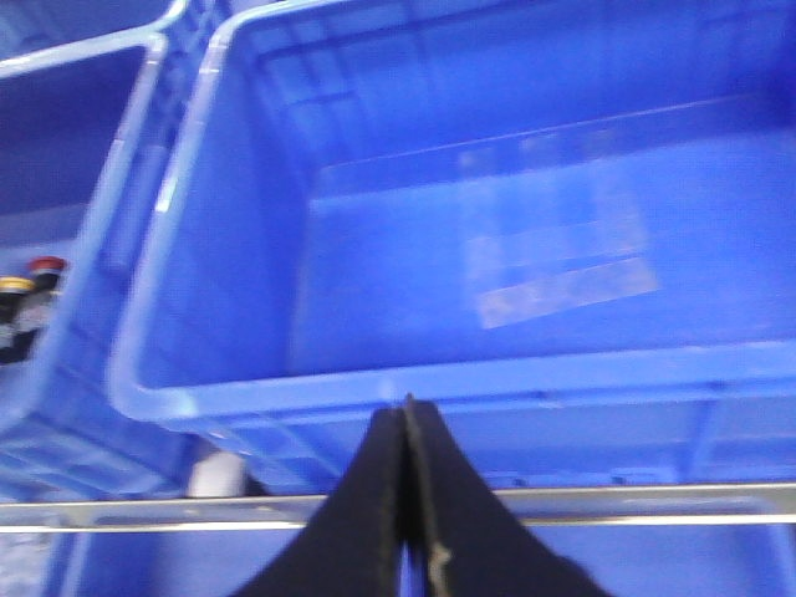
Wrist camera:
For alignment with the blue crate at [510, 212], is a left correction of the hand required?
no
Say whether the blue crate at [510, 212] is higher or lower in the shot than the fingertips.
higher
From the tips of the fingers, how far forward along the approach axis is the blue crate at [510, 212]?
about 37.9 cm
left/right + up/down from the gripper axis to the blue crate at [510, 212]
9.2 cm to the right, then 4.6 cm down
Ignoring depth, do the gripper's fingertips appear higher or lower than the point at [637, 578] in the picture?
higher
